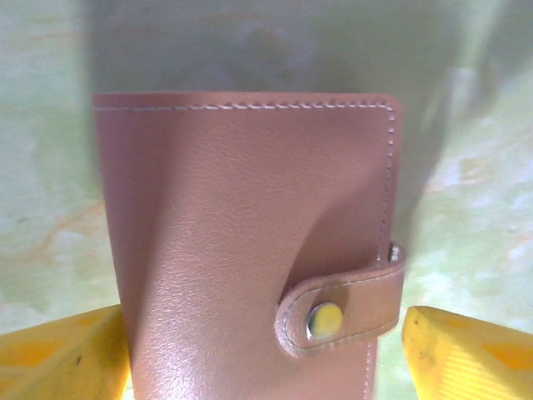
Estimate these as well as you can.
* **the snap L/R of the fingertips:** right
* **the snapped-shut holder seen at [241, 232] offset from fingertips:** 0.3 inches left; 1.2 inches up; 0.4 inches back
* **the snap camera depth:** 3.2 inches
